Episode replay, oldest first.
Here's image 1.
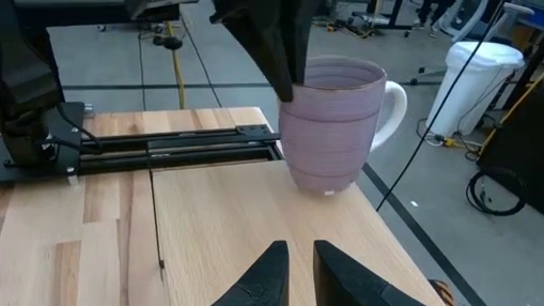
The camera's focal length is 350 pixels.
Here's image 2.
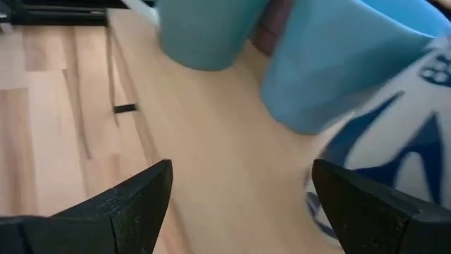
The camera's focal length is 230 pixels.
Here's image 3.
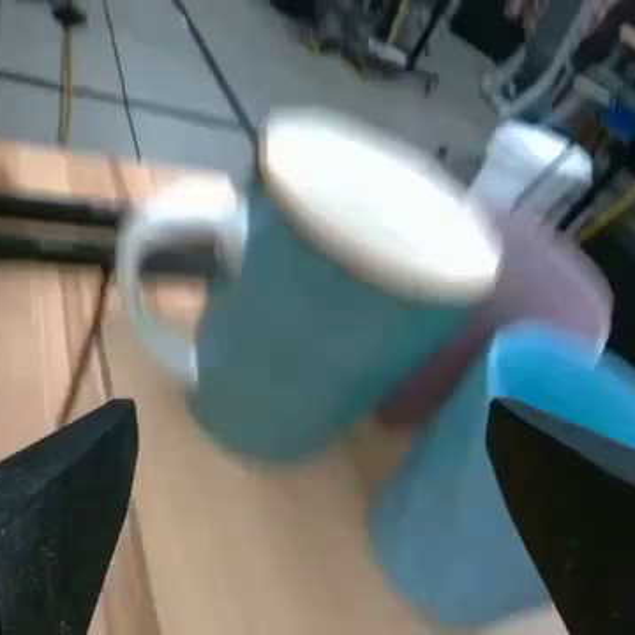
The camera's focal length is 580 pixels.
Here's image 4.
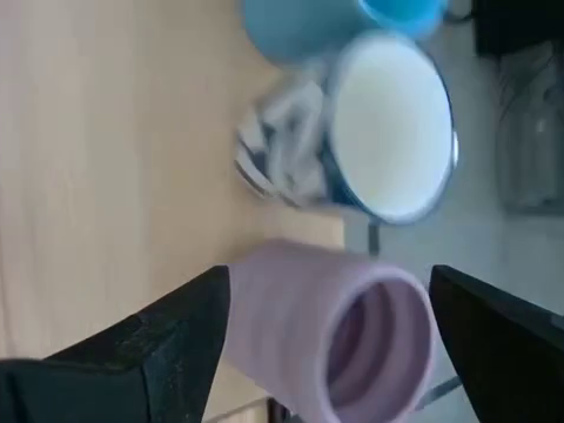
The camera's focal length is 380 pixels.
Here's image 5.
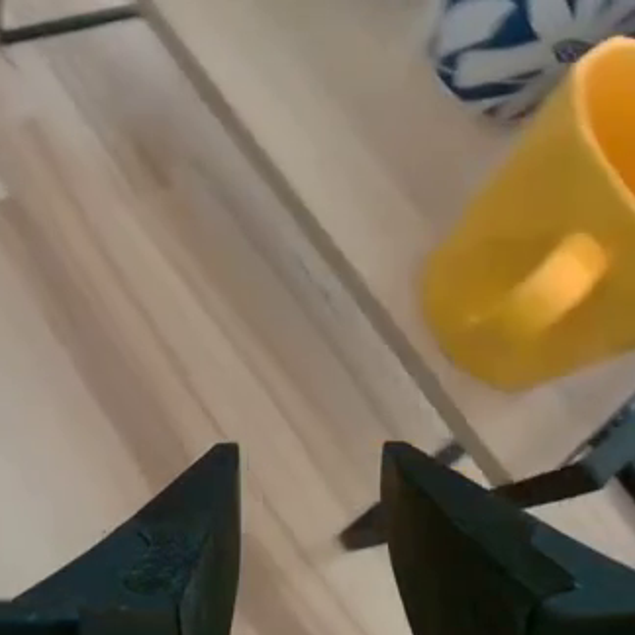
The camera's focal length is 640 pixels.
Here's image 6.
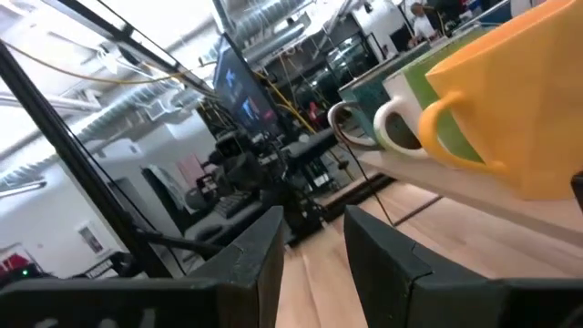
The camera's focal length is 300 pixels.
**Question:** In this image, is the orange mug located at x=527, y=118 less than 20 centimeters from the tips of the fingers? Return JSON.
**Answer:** {"value": true}

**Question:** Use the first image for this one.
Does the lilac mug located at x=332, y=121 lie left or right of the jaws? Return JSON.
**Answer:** {"value": "right"}

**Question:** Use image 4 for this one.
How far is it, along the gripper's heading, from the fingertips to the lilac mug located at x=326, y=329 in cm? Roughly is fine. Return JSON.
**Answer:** {"value_cm": 4}

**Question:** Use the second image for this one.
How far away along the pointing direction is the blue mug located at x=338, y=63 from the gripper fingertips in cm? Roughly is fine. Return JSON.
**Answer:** {"value_cm": 4}

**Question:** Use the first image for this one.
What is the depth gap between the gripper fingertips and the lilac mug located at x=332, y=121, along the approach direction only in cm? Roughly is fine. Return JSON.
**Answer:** {"value_cm": 16}

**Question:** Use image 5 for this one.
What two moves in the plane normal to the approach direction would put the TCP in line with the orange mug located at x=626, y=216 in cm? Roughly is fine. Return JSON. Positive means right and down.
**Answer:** {"right_cm": 9, "down_cm": -3}

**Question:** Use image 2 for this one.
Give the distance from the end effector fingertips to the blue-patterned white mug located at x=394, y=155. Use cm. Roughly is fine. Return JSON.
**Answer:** {"value_cm": 6}

